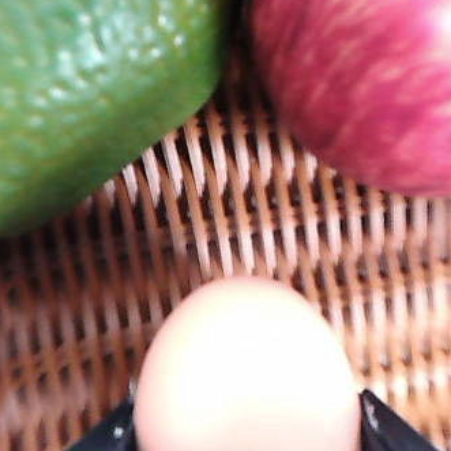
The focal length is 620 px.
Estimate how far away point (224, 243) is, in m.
0.146
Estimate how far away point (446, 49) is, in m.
0.080
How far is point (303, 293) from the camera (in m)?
0.151
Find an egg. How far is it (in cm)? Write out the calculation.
Position in the image: (247, 414)
Endpoints: (136, 435), (359, 435)
Size in pixels = 359 - 136 = 223 px
True size ≈ 3.8 cm
Distance = focal length × true size / size in pixels = 620 × 3.8 / 223 = 10.6 cm
